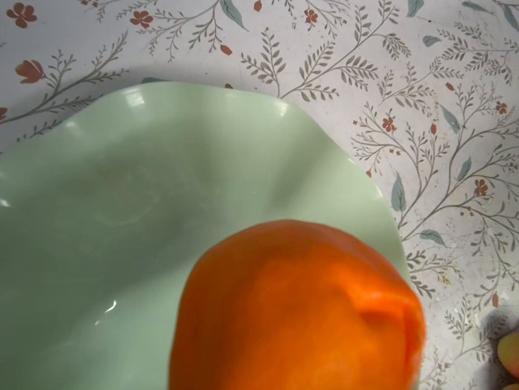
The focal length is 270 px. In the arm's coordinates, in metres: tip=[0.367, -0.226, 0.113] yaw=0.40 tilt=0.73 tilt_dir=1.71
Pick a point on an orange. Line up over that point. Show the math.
Orange: at (294, 326)
Where the gripper would land: (253, 303)
Error right in the image ~ -0.009 m (measured in the arm's xy plane; from this camera angle, the point appears right of the landing spot)
Error up in the image ~ 0.016 m (measured in the arm's xy plane; from this camera angle, the point appears below the landing spot)
Image right, in the arm's axes = (cos(yaw), sin(yaw)) = (cos(0.40), sin(0.40)) = (0.921, 0.389)
Image up, in the arm's axes = (-sin(yaw), cos(yaw)) = (-0.389, 0.921)
Move = error right * image right + error up * image up = -0.009 * (0.921, 0.389) + 0.016 * (-0.389, 0.921) = (-0.015, 0.011) m
New position = tip + move = (0.367, -0.226) + (-0.015, 0.011) = (0.352, -0.215) m
Length of the move = sqrt((-0.015)**2 + 0.011**2) = 0.019 m
Lined up already (within 0.02 m)? 0.019 < 0.02, so yes
